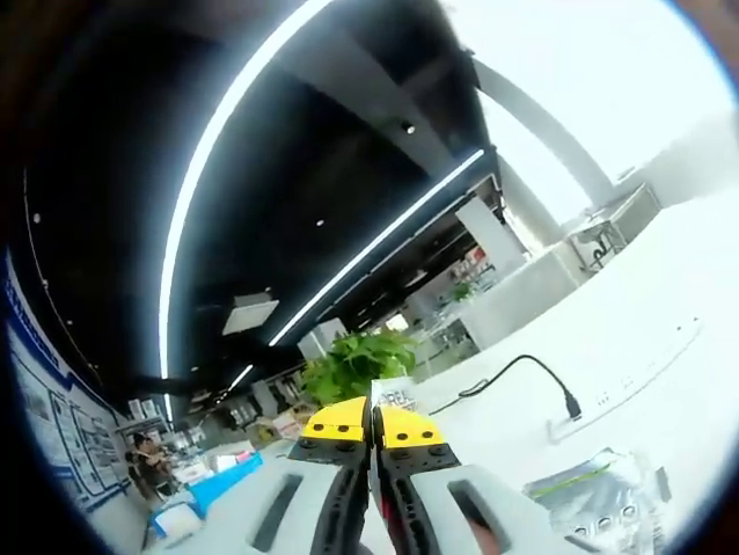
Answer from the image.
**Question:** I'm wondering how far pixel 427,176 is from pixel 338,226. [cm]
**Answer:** approximately 149.9 centimeters

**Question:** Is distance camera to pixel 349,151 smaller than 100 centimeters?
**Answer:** no

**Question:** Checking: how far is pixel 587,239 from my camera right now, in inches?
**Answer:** approximately 55.7 inches

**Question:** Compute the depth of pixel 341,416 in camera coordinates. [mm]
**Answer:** approximately 88 millimeters

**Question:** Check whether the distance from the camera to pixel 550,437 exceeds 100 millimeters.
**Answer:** yes

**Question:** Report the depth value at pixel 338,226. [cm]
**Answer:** approximately 338.4 centimeters

